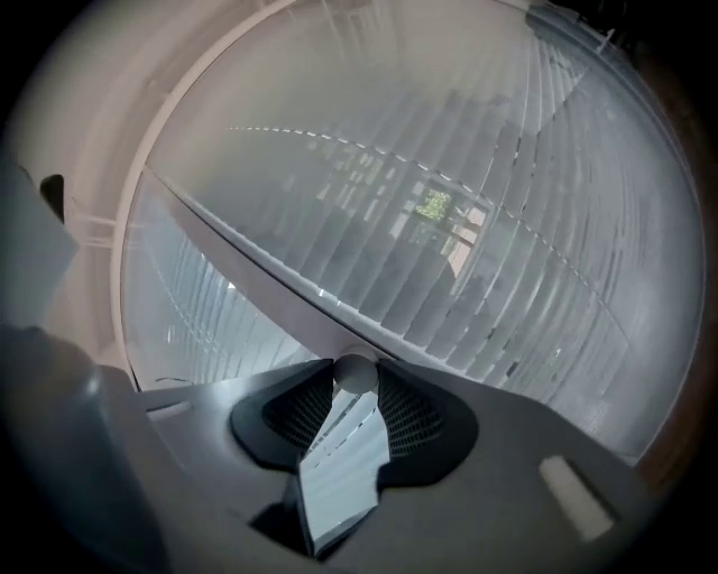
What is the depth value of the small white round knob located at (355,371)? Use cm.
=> 10.0 cm
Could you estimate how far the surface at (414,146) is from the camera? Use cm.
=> 11.4 cm
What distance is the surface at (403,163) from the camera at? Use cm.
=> 11.8 cm
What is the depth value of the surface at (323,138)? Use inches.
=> 5.2 in
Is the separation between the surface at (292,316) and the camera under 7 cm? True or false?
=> False
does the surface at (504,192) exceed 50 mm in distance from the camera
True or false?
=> True
